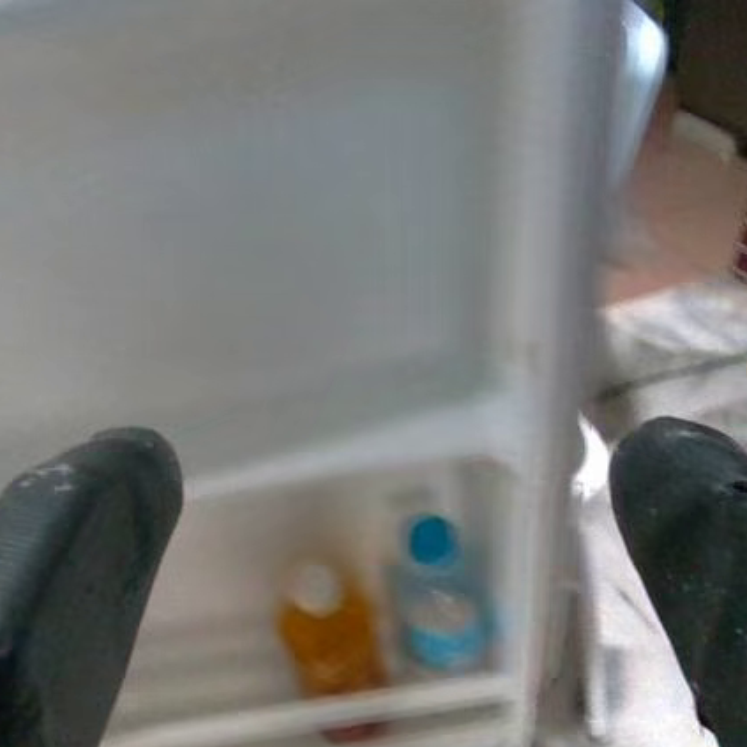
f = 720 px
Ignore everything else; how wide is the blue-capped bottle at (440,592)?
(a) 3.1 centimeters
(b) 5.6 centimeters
(b)

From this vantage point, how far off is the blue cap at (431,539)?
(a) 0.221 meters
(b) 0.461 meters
(b)

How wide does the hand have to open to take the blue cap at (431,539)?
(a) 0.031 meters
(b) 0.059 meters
(a)

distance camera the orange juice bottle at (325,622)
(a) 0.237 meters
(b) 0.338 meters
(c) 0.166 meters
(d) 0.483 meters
(d)

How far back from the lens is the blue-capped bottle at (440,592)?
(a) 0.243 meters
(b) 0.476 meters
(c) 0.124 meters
(b)

